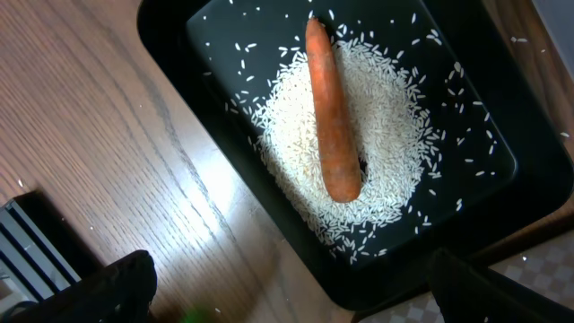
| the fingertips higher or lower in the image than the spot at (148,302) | higher |
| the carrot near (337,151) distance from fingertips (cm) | 13 |
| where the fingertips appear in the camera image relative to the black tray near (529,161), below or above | below |
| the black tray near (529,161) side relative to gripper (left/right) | right |
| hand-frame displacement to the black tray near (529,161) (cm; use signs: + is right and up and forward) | (18, -2, 12) |
